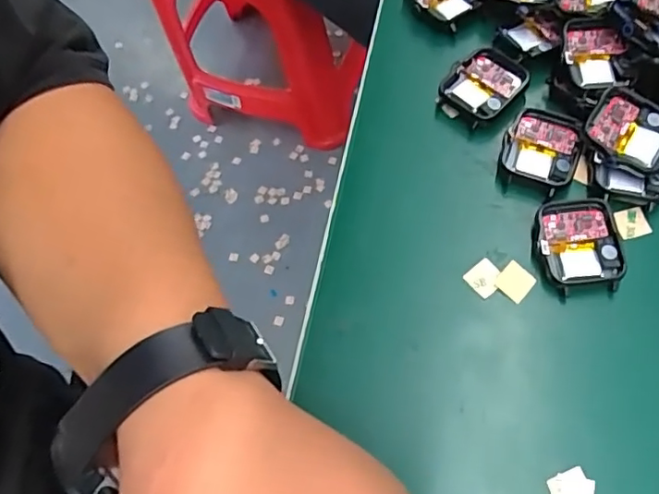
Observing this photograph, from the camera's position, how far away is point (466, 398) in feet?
0.769

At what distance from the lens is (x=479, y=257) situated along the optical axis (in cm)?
26.0

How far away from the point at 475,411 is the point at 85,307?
0.589 ft

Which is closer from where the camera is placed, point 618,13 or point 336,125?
point 618,13

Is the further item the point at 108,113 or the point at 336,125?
the point at 336,125

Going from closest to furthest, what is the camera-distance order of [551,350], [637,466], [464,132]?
[637,466] < [551,350] < [464,132]

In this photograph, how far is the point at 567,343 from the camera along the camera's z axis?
23.6cm

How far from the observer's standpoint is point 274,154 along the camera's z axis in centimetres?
117.0

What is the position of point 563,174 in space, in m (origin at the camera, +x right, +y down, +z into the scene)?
(0.116, -0.036, 0.262)

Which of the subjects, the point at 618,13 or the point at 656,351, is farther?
the point at 618,13

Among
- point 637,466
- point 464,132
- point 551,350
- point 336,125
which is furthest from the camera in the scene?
point 336,125

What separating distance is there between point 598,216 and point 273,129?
3.196ft

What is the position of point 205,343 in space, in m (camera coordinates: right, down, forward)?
(-0.037, 0.031, 0.192)

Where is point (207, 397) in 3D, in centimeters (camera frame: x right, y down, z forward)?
(-3.6, 4.7, 18.8)

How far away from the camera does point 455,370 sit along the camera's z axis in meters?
0.241

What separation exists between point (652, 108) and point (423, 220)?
127 mm

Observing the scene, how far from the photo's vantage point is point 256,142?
118.1 centimetres

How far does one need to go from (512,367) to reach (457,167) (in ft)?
0.351

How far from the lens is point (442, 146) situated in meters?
0.294

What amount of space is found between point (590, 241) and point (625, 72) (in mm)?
100

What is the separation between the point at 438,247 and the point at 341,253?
4.7cm

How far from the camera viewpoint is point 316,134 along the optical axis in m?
1.140

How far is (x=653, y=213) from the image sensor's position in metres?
0.249
